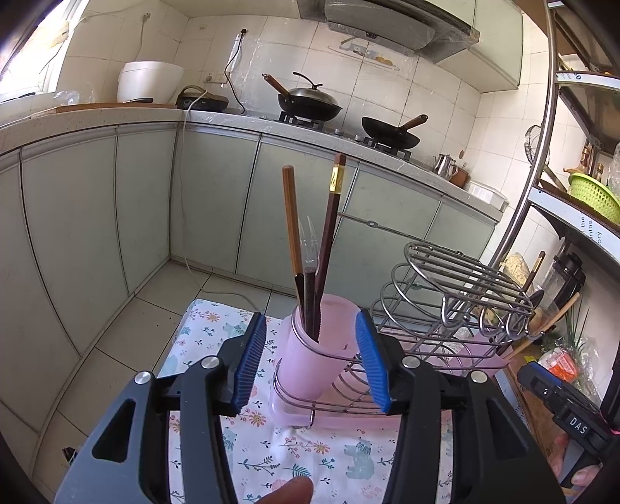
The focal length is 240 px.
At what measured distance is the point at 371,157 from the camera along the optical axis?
831 millimetres

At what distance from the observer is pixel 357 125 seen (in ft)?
4.132

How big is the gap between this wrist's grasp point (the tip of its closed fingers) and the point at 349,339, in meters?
0.082

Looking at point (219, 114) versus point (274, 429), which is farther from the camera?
point (219, 114)

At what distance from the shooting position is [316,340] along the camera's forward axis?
0.181 metres

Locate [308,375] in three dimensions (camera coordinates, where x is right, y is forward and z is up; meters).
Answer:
(-0.002, 0.191, -0.105)

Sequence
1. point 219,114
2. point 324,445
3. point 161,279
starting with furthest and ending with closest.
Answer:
point 161,279, point 219,114, point 324,445

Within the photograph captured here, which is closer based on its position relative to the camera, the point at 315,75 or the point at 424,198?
the point at 424,198

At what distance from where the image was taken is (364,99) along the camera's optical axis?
46.25 inches

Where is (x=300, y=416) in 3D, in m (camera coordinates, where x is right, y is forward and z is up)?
(-0.011, 0.223, -0.180)

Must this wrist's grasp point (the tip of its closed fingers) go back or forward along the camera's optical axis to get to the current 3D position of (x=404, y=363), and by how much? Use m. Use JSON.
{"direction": "back", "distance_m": 0.056}

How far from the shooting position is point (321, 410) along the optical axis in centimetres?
23.0

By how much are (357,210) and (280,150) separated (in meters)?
0.387

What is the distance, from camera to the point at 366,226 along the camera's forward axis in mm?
977

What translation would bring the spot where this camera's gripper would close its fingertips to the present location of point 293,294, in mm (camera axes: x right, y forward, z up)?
(-83, 1043, -159)

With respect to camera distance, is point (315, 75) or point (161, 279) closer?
point (161, 279)

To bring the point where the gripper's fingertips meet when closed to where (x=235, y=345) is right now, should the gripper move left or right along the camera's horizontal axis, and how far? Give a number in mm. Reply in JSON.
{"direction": "left", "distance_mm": 30}

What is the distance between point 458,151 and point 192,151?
156.5cm

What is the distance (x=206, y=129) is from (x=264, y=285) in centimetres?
76.8

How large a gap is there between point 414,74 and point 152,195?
158.0cm

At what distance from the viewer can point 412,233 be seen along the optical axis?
0.978 m

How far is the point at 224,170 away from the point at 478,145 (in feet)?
4.810

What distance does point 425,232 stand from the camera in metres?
0.970

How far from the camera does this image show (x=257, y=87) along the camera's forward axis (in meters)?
1.153

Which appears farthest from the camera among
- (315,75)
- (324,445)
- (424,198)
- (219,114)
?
(315,75)

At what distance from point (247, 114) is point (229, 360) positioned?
1499mm

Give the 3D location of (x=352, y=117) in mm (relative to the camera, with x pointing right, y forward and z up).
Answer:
(249, 1239, 822)
